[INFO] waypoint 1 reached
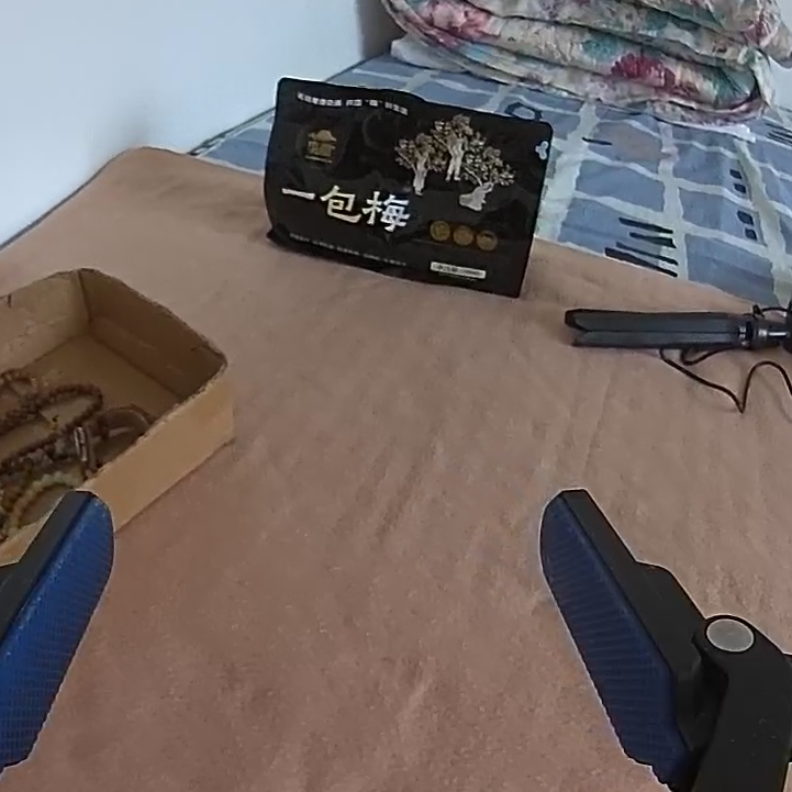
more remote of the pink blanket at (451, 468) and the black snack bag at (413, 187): The black snack bag
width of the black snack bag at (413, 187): 0.15 m
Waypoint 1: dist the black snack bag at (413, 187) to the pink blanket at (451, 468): 0.25 m
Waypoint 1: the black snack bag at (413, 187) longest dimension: 0.24 m
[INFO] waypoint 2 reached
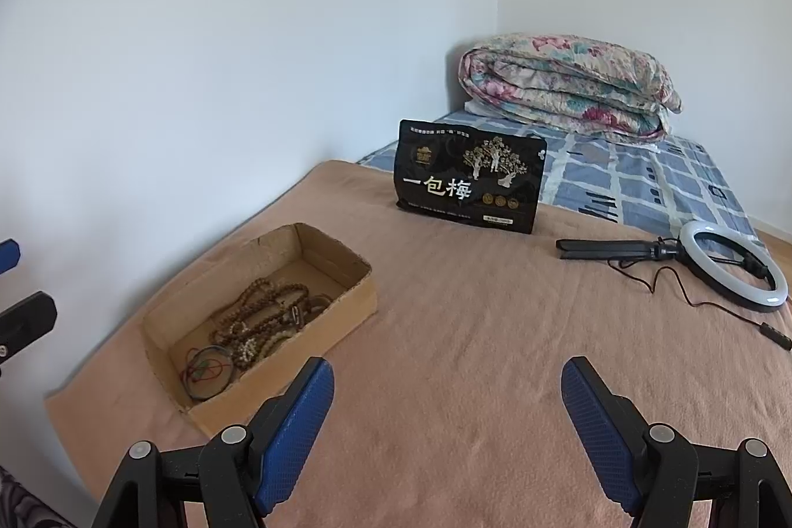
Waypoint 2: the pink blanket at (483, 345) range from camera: 0.39 m
